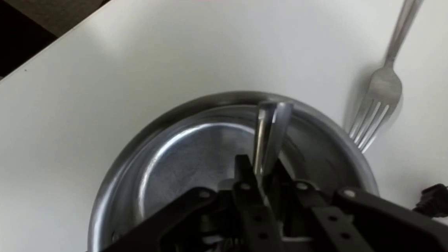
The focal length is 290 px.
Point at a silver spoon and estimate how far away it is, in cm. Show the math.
Pixel: (271, 131)
Opposite edges: (255, 140), (281, 145)
Size in the image = sqrt((281 - 255)^2 + (145 - 140)^2) = 26 px
Actual size: about 1.4 cm
Distance from the camera = focal length * actual size / size in the image = 290 * 1.4 / 26 = 15.6 cm
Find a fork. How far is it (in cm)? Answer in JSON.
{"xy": [384, 86], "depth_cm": 22.7}
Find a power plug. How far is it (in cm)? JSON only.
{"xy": [437, 200], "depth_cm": 23.7}
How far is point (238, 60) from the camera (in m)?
0.223
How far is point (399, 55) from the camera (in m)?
0.237
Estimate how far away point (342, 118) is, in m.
0.236
